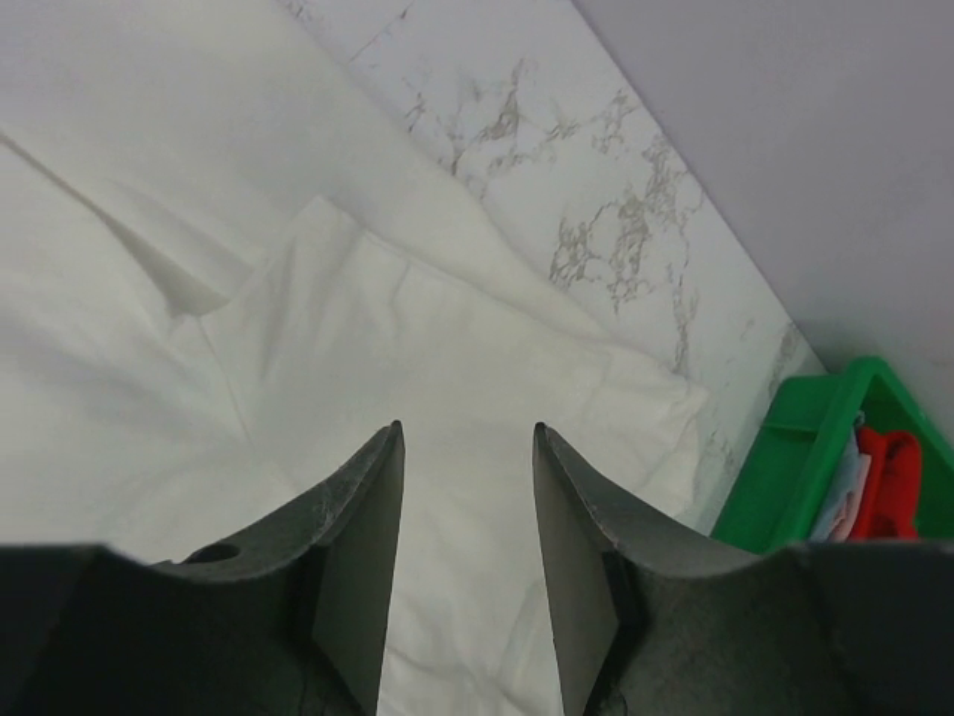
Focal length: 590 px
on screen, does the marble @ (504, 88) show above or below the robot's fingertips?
above
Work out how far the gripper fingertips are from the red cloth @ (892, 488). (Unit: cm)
approx. 31.0 cm
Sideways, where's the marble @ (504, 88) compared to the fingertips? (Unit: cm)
right by 1.9 cm
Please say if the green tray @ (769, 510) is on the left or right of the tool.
right
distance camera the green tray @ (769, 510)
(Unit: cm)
approx. 35.4 cm
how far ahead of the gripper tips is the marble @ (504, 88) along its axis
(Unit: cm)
approx. 22.5 cm
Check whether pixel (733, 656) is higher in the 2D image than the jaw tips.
no
